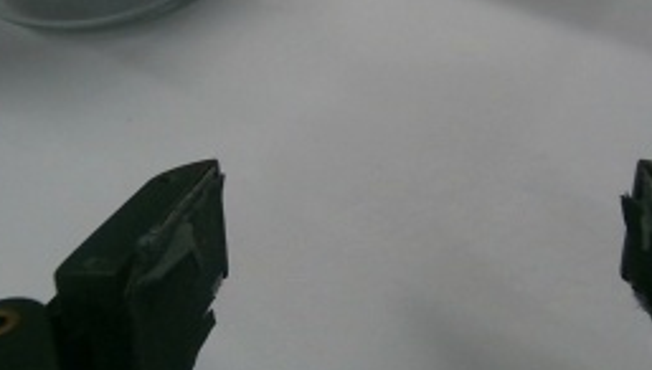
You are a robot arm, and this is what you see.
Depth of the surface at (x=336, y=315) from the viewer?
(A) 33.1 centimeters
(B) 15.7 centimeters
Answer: B
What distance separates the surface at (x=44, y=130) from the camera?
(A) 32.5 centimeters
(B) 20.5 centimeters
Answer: B
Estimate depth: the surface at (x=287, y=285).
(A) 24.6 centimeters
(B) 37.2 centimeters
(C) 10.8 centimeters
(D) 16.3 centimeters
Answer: D
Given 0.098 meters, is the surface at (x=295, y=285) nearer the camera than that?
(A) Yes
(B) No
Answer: B
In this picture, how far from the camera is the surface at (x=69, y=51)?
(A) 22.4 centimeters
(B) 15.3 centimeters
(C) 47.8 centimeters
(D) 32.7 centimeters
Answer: A
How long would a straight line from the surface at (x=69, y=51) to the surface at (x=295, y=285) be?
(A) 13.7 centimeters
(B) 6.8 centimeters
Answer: A
